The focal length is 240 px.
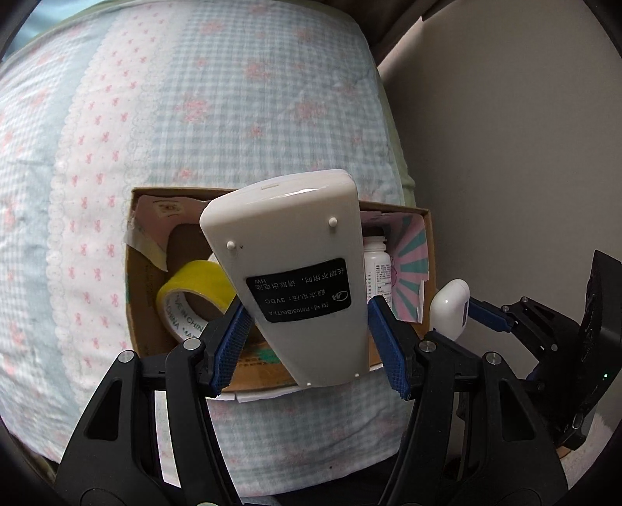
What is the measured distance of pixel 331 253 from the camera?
8.6 centimetres

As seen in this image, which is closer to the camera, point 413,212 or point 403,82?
point 413,212

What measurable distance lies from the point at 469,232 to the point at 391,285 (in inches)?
11.43

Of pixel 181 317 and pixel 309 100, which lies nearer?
pixel 181 317

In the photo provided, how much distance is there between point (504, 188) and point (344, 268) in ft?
1.528

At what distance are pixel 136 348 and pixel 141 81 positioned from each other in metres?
0.361

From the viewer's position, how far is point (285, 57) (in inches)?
12.95

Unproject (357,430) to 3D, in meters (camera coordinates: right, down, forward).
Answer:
(0.076, 0.317, 0.296)

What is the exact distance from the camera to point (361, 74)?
15.31 inches

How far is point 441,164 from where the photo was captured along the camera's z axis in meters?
0.497

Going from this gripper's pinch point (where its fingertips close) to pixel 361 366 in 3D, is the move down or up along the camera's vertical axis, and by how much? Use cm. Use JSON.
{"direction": "down", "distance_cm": 4.7}

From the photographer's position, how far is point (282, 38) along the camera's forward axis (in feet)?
1.086

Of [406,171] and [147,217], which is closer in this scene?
[147,217]

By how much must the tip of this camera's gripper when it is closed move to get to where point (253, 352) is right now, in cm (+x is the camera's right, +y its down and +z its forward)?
(-6.1, 8.7, 9.9)

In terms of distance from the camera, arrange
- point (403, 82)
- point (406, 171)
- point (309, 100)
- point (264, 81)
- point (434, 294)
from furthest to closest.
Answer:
point (403, 82)
point (406, 171)
point (309, 100)
point (264, 81)
point (434, 294)

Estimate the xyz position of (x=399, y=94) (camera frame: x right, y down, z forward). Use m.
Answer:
(0.263, -0.427, 0.585)

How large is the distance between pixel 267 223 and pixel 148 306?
0.596ft

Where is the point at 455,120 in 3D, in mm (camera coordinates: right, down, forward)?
(335, -276, 435)

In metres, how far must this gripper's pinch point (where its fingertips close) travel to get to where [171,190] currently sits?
0.143

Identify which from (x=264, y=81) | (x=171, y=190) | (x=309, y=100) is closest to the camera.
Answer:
(x=171, y=190)

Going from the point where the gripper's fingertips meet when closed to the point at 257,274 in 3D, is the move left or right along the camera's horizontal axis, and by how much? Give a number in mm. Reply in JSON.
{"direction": "left", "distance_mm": 20}

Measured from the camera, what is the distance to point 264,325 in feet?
0.350

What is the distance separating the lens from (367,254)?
0.968 feet

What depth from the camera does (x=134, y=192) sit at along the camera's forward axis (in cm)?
15.6

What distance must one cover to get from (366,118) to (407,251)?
24.3 centimetres

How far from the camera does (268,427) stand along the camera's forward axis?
25.0 cm

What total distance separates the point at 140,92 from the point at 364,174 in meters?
0.373
